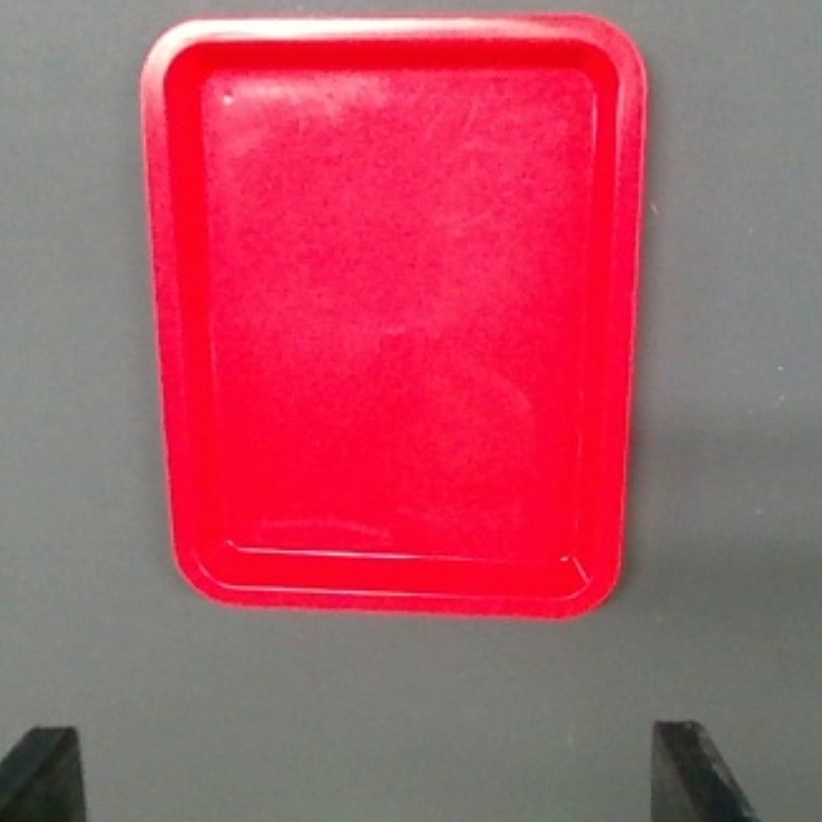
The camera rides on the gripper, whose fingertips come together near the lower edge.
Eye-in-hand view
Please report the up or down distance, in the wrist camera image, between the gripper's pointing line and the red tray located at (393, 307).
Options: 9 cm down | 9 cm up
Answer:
9 cm up
